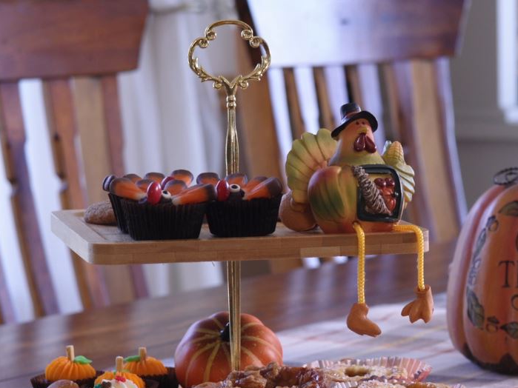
In camera coordinates, the turkey figurine at (354,198) has a depth of 135 cm.
From where the picture was taken, the two-tier serving stand at (230,252) is about 132 cm away.
The turkey figurine at (354,198) has a width of 10 cm.
Straight-line distance, the two-tier serving stand at (230,252) to the turkey figurine at (354,198): 10 cm.
